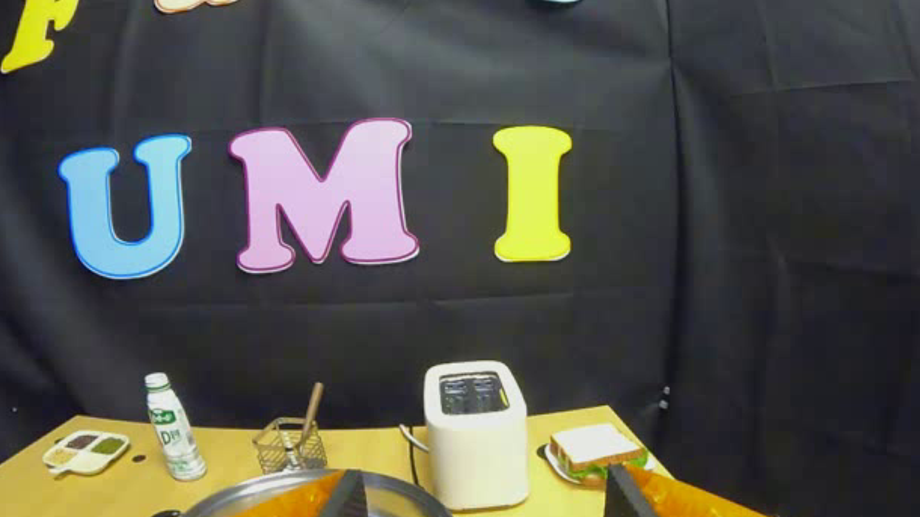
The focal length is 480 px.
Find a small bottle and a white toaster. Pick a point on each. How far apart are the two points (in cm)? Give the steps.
Small bottle: at (171, 428), depth: about 59.4 cm
White toaster: at (474, 434), depth: about 53.6 cm
Difference in the image plane: about 47.4 cm
Depth difference = 59.4 - 53.6 = 5.8 cm
Total distance = sqrt(difference in the image plane^2 + depth difference^2) = sqrt(47.4^2 + 5.8^2) = 47.8 cm
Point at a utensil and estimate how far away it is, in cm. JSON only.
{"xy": [315, 397], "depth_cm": 69.6}
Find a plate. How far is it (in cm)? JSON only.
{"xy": [554, 466], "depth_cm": 63.6}
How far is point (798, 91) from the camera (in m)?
0.735
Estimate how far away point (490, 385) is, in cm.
66.8
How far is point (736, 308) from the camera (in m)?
0.916
